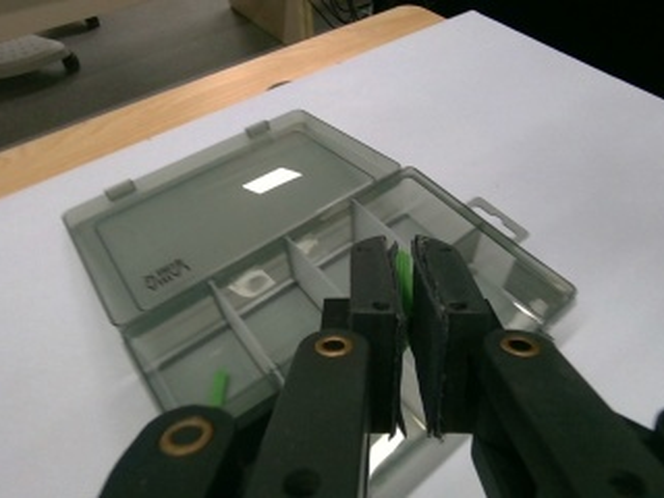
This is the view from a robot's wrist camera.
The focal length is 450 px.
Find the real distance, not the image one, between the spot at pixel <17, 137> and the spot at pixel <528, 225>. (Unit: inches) about 62.2 inches
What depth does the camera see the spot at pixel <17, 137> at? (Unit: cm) about 140.7 centimetres
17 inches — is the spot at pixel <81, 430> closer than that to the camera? yes
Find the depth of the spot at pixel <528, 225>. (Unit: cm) about 30.9 centimetres
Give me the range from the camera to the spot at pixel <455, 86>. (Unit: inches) about 16.6 inches
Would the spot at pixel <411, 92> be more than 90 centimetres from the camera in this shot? no
